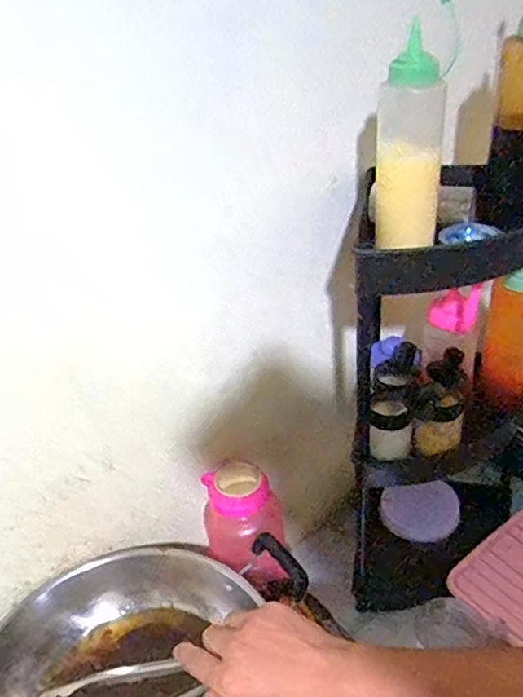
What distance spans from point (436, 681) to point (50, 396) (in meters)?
0.433

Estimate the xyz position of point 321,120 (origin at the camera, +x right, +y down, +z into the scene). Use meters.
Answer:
(0.066, -0.249, 0.662)

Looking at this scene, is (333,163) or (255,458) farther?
(255,458)

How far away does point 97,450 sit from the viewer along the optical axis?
25.56 inches

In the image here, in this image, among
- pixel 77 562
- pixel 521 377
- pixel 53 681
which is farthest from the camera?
pixel 521 377

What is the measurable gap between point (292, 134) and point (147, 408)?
1.125 feet

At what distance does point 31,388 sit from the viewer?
1.946 feet

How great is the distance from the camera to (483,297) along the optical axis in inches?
27.75

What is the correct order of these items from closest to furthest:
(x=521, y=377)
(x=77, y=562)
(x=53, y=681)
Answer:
1. (x=53, y=681)
2. (x=77, y=562)
3. (x=521, y=377)

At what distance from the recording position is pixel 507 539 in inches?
32.62

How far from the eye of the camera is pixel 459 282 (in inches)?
21.70

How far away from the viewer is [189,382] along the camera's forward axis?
2.303 ft

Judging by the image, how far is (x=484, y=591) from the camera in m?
0.767

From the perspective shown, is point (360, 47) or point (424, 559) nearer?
point (360, 47)

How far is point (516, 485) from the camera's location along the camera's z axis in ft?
3.047

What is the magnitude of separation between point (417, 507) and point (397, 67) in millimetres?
552

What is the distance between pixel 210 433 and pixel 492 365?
38.9 cm

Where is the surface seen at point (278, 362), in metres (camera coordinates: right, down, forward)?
(0.022, 0.018, 0.756)

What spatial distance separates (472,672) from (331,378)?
0.467 meters

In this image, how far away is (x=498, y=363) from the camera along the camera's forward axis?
78.0cm

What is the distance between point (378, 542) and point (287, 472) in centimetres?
15.9

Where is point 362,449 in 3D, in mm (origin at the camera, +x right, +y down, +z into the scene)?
(118, 119, 683)
